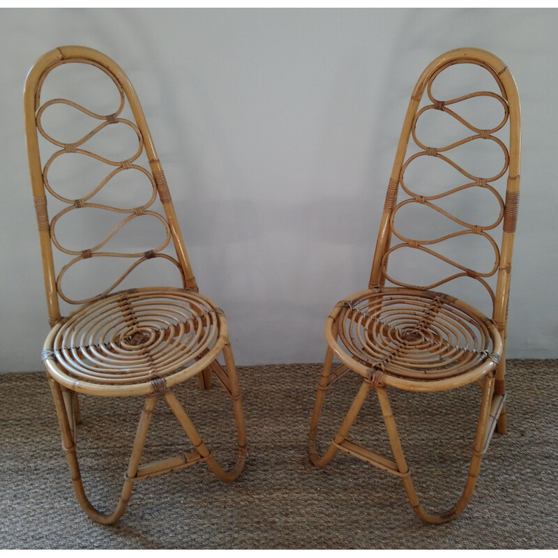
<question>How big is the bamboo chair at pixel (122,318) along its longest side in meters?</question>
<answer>I make the bamboo chair at pixel (122,318) about 0.96 m.</answer>
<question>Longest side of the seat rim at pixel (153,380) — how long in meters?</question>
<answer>Roughly 0.39 m at its longest.</answer>
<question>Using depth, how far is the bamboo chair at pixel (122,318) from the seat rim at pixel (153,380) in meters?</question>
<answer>They're about 0.28 m apart.</answer>
